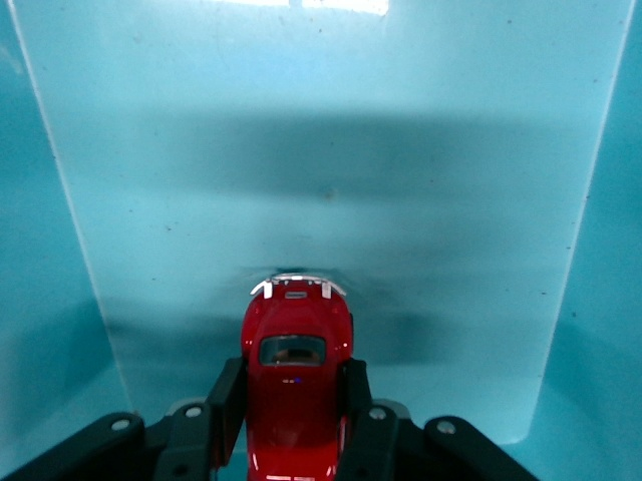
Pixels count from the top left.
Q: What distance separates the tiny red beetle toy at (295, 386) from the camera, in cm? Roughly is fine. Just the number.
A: 14
